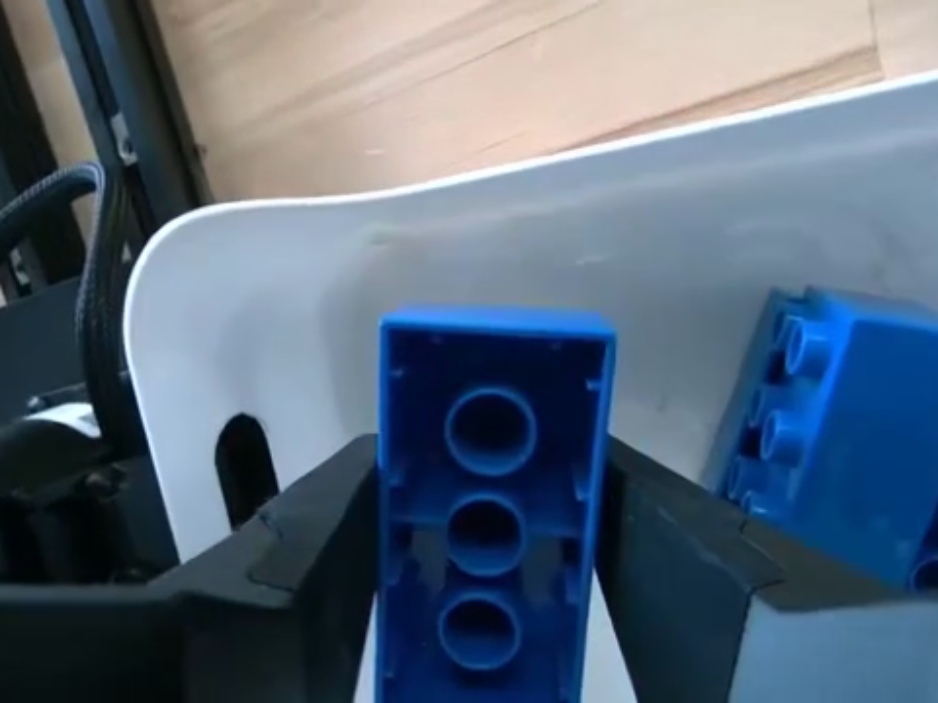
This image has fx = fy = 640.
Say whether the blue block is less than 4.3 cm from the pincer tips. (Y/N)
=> Y.
